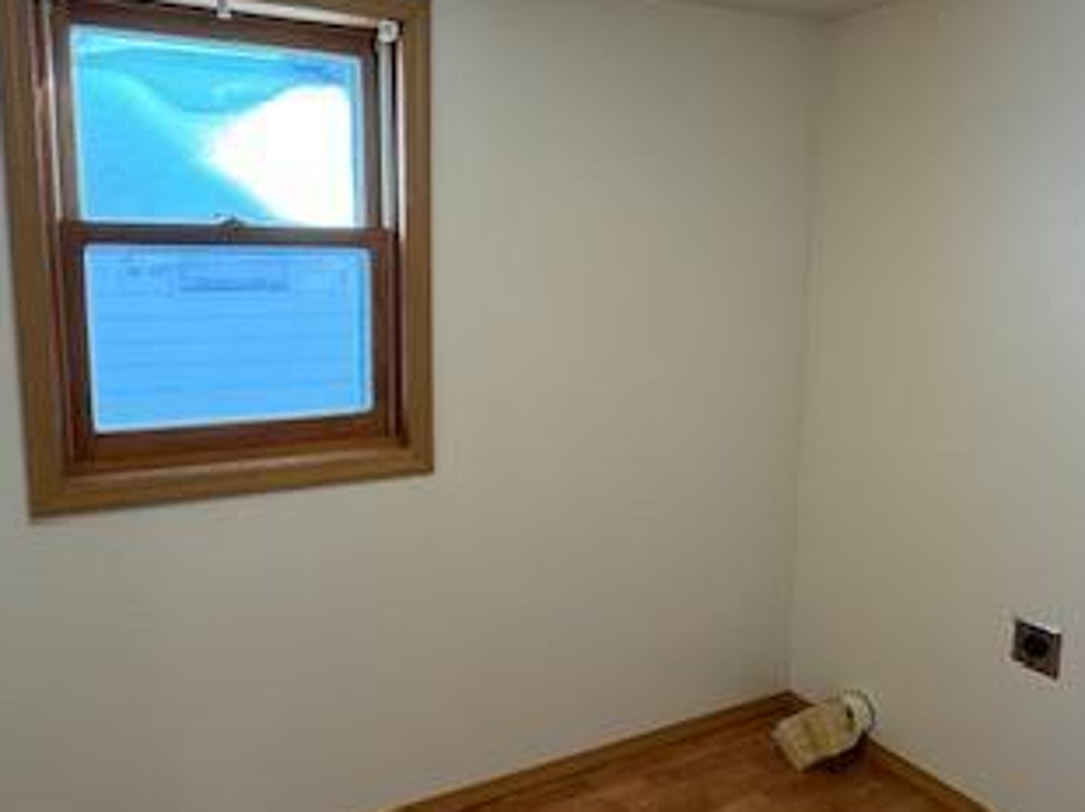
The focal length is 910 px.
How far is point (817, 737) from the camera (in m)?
2.645
